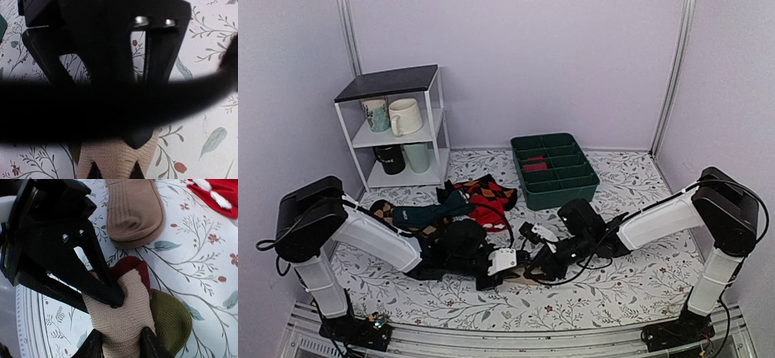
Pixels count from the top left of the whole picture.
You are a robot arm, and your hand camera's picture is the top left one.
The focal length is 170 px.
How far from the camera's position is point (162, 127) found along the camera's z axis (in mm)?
127

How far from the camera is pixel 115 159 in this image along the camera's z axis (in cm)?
7.7

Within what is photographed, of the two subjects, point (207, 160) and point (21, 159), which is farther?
point (21, 159)

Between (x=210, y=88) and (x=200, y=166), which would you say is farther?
(x=210, y=88)

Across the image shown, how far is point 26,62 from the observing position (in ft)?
0.676

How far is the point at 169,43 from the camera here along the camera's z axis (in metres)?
0.081

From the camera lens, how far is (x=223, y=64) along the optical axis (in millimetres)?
133

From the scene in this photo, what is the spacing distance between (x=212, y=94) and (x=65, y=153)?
140mm

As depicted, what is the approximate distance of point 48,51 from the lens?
0.309 ft

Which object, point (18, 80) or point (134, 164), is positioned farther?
point (18, 80)

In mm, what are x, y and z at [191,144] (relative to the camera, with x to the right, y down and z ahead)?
(57, 42, 115)

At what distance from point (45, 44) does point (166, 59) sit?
72 millimetres

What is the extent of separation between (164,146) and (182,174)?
0.027m

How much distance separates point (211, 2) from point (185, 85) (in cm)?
12.5

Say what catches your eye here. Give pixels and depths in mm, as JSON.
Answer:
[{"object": "beige knit", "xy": [114, 159], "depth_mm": 77}]

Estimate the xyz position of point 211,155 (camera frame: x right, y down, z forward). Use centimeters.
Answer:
(7.2, 5.1, 10.7)

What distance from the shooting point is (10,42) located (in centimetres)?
24.7

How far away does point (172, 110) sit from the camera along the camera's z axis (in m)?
0.131
